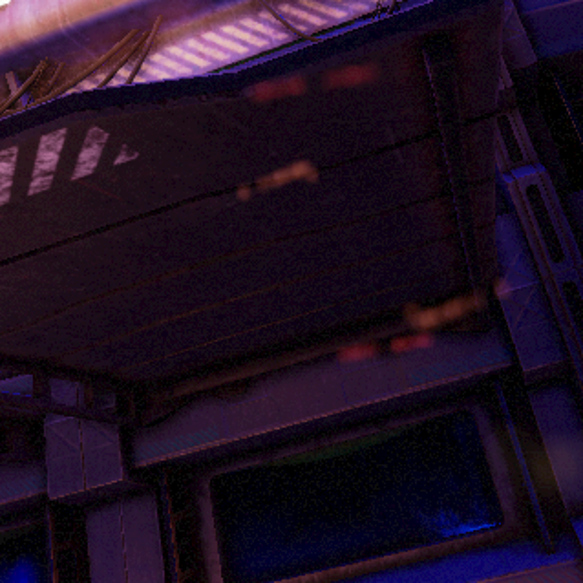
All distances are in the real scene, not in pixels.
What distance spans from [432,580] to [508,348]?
223 centimetres

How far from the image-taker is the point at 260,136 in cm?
229

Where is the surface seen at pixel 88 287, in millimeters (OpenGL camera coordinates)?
(-1194, 44, -3682)

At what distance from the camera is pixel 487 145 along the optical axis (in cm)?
286

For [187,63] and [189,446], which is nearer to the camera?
[189,446]

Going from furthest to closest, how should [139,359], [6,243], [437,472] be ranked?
[437,472]
[139,359]
[6,243]

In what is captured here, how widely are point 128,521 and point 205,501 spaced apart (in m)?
0.86

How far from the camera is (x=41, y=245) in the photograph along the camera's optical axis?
2921 millimetres

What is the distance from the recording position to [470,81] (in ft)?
7.21

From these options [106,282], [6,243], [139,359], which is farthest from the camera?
[139,359]

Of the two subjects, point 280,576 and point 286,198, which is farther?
point 280,576

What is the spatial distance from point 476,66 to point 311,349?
4038 millimetres

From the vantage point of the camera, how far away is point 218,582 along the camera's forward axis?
21.5 feet

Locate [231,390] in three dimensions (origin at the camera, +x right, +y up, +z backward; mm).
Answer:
(-585, -984, -6284)

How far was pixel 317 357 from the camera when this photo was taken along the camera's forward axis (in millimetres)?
5833

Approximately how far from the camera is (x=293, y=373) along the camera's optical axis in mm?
6163

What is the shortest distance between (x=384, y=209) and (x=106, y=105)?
1.93 metres

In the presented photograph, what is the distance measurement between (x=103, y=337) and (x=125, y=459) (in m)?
2.19

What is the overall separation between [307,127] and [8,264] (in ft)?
5.63

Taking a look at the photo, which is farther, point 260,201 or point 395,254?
point 395,254

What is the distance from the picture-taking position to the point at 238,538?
6.76 m

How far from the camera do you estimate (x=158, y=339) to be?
5.16m

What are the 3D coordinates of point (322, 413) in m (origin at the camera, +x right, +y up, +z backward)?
(0.34, -1.19, -5.99)
